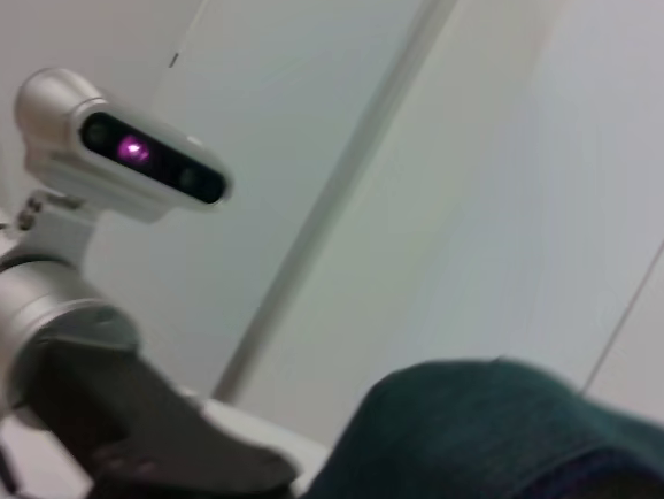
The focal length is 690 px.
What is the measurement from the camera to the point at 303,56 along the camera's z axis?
1099 millimetres

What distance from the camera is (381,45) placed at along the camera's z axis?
1123 mm

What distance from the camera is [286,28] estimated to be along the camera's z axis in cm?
108.6

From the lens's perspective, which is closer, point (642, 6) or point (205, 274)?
point (642, 6)

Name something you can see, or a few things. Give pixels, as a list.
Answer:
- bag (506, 447)

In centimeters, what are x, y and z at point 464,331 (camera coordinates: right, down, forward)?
(14.7, 9.1, 77.0)

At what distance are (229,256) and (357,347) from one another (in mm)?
302

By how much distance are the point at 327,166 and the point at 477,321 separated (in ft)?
1.533

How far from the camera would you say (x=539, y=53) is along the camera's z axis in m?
0.856

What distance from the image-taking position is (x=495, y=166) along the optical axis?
840mm

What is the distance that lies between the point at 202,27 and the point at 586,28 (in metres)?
0.556

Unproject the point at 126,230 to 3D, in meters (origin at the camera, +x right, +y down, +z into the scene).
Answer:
(-0.315, -0.029, 1.079)

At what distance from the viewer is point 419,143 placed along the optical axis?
3.313ft

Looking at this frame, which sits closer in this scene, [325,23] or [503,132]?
[503,132]

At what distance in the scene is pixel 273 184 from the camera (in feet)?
3.683

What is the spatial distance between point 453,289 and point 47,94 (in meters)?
0.605

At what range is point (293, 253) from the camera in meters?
1.155

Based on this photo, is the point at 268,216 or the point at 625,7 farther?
the point at 268,216
